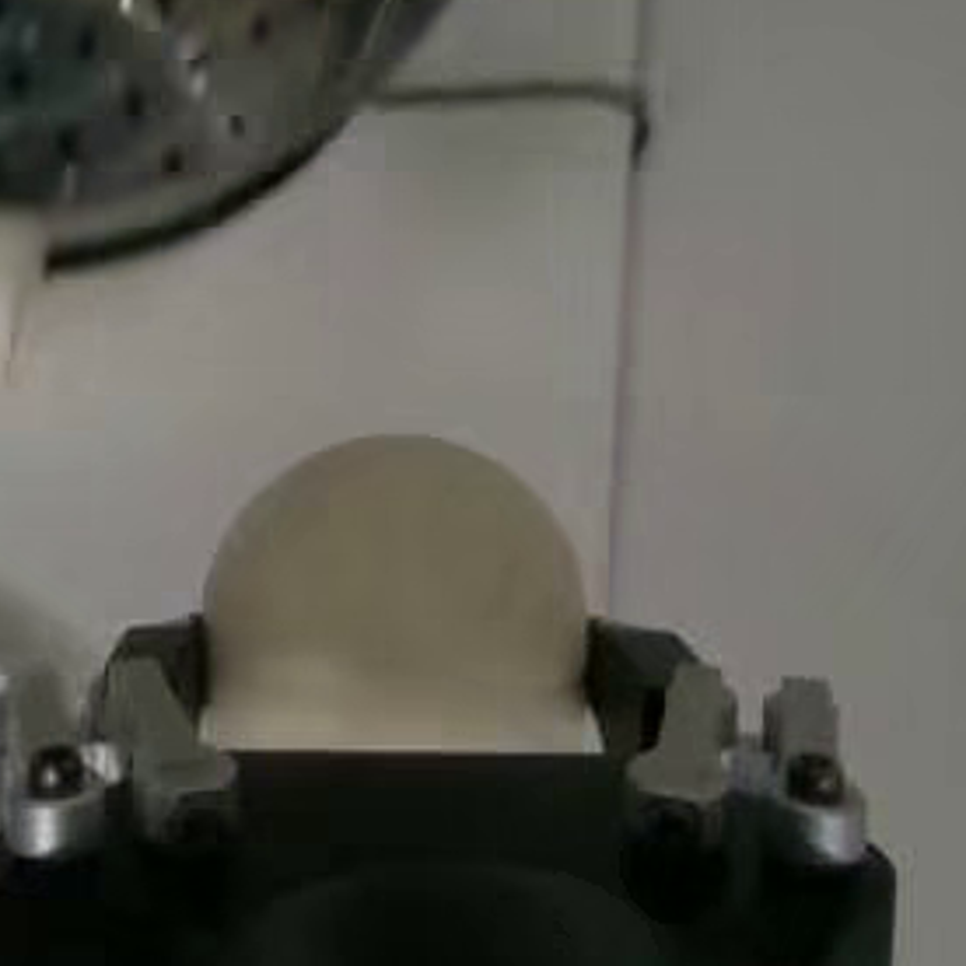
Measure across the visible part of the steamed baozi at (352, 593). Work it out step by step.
True span: about 7.4 cm
Edges: (204, 593), (582, 593)
Span in the image = 582 - 204 = 378 px
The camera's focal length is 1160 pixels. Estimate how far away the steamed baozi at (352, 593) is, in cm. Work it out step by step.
Distance = focal length * true span / span in the image = 1160 * 7.4 / 378 = 22.7 cm
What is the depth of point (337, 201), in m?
0.53
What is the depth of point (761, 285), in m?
0.60
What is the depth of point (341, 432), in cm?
51.6
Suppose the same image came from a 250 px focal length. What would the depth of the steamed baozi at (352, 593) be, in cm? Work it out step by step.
Distance = focal length * true span / span in the image = 250 * 7.4 / 378 = 4.9 cm
